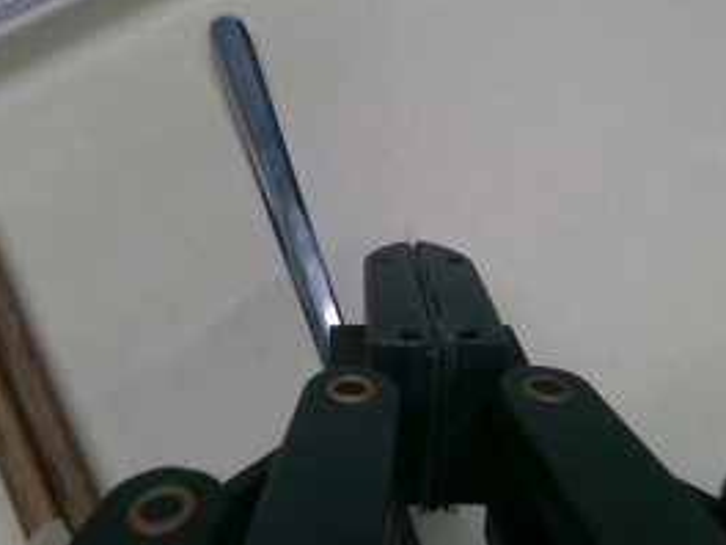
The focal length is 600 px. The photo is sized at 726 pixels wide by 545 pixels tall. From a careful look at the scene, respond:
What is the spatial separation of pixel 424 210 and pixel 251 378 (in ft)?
0.172

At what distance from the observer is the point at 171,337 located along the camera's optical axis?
4.78 inches

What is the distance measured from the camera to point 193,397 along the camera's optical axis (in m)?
0.117

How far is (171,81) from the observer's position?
0.149 m

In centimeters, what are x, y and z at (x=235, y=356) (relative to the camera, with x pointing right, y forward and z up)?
(-2.6, 12.0, -1.7)

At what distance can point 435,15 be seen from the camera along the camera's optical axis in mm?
158

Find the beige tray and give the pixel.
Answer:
(658, 136)

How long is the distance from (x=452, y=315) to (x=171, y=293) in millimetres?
68

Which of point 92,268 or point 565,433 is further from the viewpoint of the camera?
point 92,268

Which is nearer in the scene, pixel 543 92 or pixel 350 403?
pixel 350 403

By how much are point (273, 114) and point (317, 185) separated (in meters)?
0.023

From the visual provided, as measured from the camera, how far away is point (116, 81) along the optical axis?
0.487 ft

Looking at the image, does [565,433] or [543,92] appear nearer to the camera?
[565,433]

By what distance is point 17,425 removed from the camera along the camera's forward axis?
112 mm

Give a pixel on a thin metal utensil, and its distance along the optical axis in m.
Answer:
(268, 152), 0.139 m

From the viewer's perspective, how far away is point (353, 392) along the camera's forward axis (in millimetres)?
74

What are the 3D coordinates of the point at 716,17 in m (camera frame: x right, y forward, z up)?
(0.094, 0.158, 0.068)

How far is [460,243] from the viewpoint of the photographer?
13.0cm

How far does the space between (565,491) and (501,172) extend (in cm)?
9.3
